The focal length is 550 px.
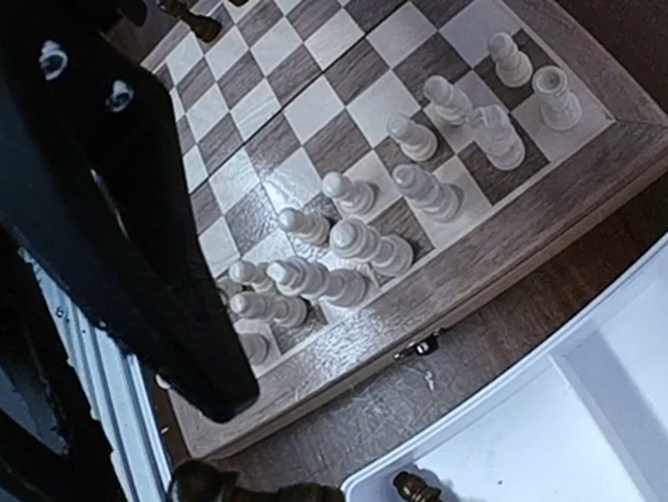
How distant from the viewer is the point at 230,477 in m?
0.08

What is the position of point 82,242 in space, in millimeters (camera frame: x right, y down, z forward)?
(-32, -1, 65)

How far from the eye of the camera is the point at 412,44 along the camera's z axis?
0.26 m

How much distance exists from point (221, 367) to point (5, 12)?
0.06 meters

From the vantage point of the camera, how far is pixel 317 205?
26.9 cm

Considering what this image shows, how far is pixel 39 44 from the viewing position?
2.77 inches

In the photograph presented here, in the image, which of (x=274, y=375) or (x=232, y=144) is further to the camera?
(x=232, y=144)

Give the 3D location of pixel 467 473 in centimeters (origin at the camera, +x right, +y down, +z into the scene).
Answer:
(6.0, 9.8, 22.4)

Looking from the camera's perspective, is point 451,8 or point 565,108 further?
point 451,8

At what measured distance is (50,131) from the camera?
6.6 centimetres

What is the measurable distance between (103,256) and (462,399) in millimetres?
203

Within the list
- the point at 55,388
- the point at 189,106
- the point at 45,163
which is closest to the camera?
the point at 45,163

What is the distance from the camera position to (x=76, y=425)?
3.79 inches

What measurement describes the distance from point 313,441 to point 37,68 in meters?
0.24

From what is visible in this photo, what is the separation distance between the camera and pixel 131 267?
72 mm

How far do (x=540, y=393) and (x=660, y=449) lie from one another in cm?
5.8

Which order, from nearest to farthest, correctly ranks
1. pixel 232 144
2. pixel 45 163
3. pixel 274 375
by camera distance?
pixel 45 163
pixel 274 375
pixel 232 144

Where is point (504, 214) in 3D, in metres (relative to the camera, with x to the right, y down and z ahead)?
(0.071, -0.015, 0.218)

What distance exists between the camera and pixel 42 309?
0.379 ft

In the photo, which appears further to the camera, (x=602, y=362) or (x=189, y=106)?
(x=189, y=106)

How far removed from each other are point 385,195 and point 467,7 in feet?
0.33

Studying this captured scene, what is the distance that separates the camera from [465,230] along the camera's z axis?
22.6 centimetres

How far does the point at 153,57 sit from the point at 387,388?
0.29m
